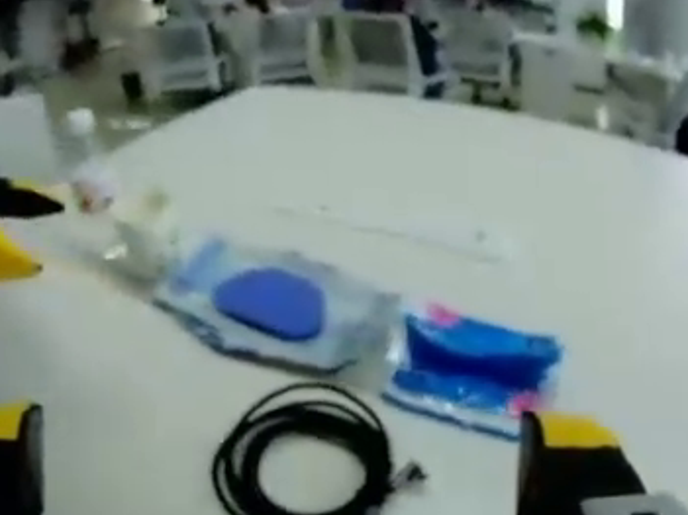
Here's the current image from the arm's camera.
Q1. How far is the spot at (232, 322) from me, looking through this camera?
A: 23.0 centimetres
B: 35.6 centimetres
A1. B

Q2. From the camera's viewpoint, is the spot at (530, 253) closer in than the spot at (361, 470)?
A: No
B: Yes
A2. A

Q3. Measured from the camera, is the spot at (577, 472) farther than the spot at (8, 75)?
A: No
B: Yes
A3. A

Q4. What's the depth to the spot at (285, 8)?
A: 263.0 centimetres
B: 456.6 centimetres
A4. A

Q5. Distance of the spot at (477, 83) from the lens?
A: 274.7 centimetres
B: 193.2 centimetres
A5. A

Q6. I'm wondering how far the spot at (577, 472) is from the spot at (232, 322).
A: 22.6 centimetres
B: 32.0 centimetres
A6. B

Q7. Next, the distance between the spot at (361, 470) and the spot at (477, 83).
A: 302.2 centimetres
B: 507.6 centimetres
A7. A

Q8. Judging from the image, how far is the spot at (8, 75) from the spot at (285, 8)?
A: 1340.8 centimetres
B: 2459.7 centimetres
C: 730.8 centimetres
D: 398.4 centimetres
A8. D

